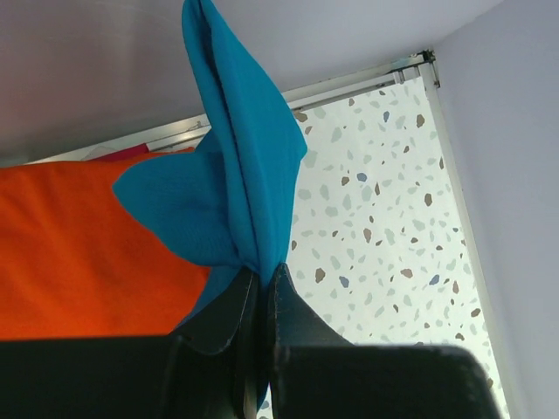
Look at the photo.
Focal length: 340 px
measured depth of the point at (229,90): 123 mm
the point at (533,96) depth from viewpoint: 391 mm
camera depth of the point at (352,81): 466 mm
the point at (519,26) depth (from camera): 380 mm
distance camera to the point at (460,183): 525 mm
the point at (102,38) observed depth: 184 mm
the point at (367,261) depth value: 477 mm
